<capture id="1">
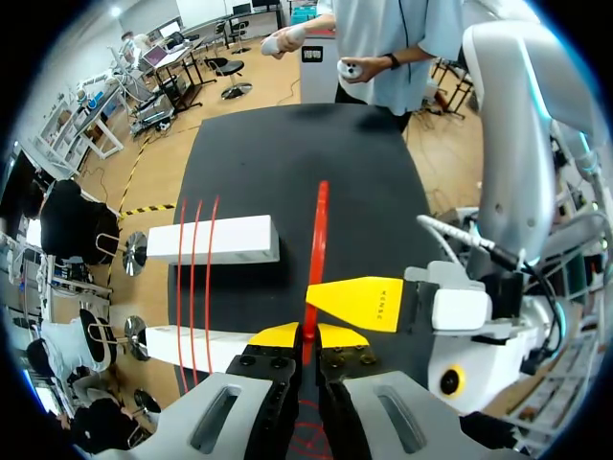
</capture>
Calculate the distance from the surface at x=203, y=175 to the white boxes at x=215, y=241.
That's roughly 28.8 centimetres.
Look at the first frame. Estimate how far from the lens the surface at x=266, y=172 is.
50.7 centimetres, roughly.
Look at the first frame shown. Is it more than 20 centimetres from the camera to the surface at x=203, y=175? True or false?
true
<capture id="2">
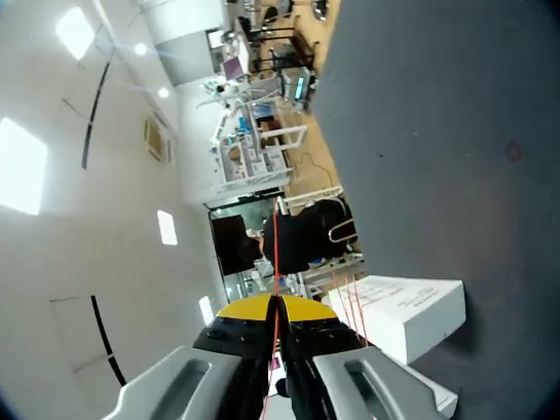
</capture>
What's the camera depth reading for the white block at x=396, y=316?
Maybe 19.9 centimetres.
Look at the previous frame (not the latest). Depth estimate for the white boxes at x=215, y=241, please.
Somewhere near 33.3 centimetres.
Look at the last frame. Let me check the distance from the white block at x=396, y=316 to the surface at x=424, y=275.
It's about 12.2 centimetres.
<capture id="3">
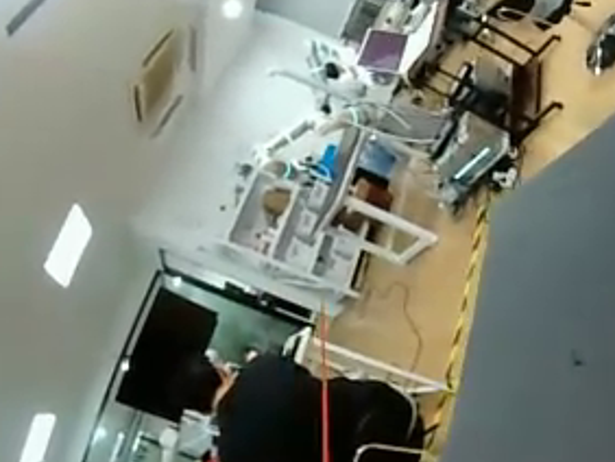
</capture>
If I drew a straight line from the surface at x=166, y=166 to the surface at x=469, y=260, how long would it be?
Best guess: 368.8 centimetres.
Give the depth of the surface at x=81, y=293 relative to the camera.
Depth: 410.4 centimetres.
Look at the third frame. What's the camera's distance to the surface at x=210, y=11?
Maybe 421.9 centimetres.
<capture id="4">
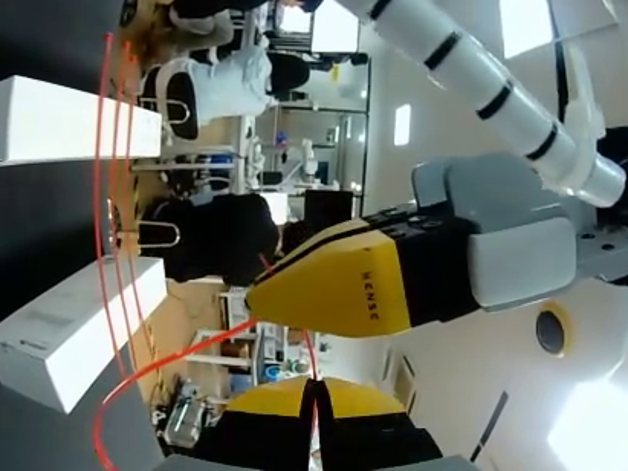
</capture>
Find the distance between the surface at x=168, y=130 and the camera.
I'd estimate 130.6 centimetres.
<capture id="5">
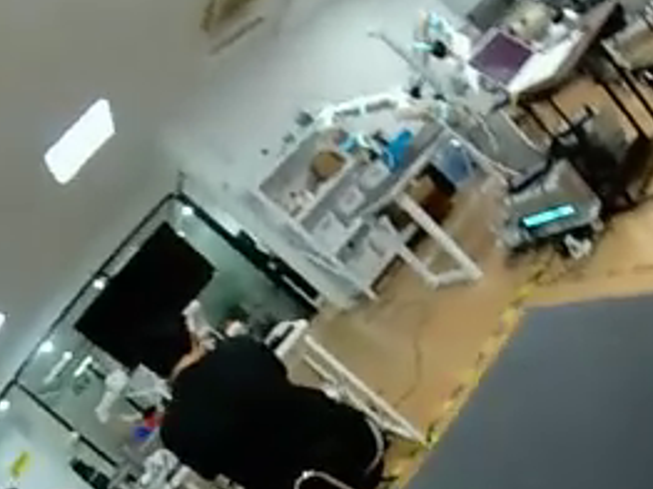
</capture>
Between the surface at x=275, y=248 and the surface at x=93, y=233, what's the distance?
I'd say 181.2 centimetres.
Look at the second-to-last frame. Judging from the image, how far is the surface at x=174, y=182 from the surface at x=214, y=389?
~296.0 centimetres
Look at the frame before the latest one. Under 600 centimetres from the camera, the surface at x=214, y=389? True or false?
true
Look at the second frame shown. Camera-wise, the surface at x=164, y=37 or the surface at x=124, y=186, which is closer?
The surface at x=124, y=186, I think.
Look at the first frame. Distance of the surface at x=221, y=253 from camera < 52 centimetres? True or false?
true
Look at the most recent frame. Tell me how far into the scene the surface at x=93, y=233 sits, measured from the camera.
Maybe 482.8 centimetres.
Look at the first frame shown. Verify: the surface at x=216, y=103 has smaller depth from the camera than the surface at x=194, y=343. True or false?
false
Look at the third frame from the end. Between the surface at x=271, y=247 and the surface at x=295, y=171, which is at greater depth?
It would be the surface at x=271, y=247.
